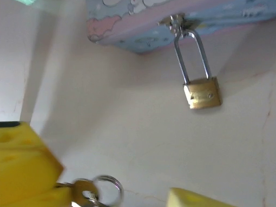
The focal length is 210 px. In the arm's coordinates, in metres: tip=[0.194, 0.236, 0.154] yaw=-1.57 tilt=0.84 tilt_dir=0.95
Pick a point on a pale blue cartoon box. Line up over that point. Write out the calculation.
Pale blue cartoon box: pixel (161, 10)
Going straight down, the gripper lands at: (221, 155)
Gap right in the picture ≈ -0.020 m
Gap up in the picture ≈ 0.114 m
Picture right, in the arm's axes = (cos(yaw), sin(yaw)) = (cos(-1.57), sin(-1.57)) = (0.001, -1.000)
Picture up, in the arm's axes = (-sin(yaw), cos(yaw)) = (1.000, 0.001)
Move = gap right * picture right + gap up * picture up = -0.020 * (0.001, -1.000) + 0.114 * (1.000, 0.001) = (0.114, 0.020) m
Target = tip + move = (0.194, 0.236) + (0.114, 0.020) = (0.308, 0.256) m
Length of the move = sqrt(0.114^2 + 0.020^2) = 0.116 m
Lined up before moving (within 0.02 m)? 0.116 >= 0.02, so no
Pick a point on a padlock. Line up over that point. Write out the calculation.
Padlock: pixel (203, 93)
Going straight down, the gripper lands at: (221, 155)
Gap right in the picture ≈ -0.011 m
Gap up in the picture ≈ 0.058 m
Picture right, in the arm's axes = (cos(yaw), sin(yaw)) = (cos(-1.57), sin(-1.57)) = (0.001, -1.000)
Picture up, in the arm's axes = (-sin(yaw), cos(yaw)) = (1.000, 0.001)
Move = gap right * picture right + gap up * picture up = -0.011 * (0.001, -1.000) + 0.058 * (1.000, 0.001) = (0.058, 0.011) m
Target = tip + move = (0.194, 0.236) + (0.058, 0.011) = (0.252, 0.247) m
Length of the move = sqrt(0.058^2 + 0.011^2) = 0.059 m
Lined up before moving (within 0.02 m)? 0.059 >= 0.02, so no
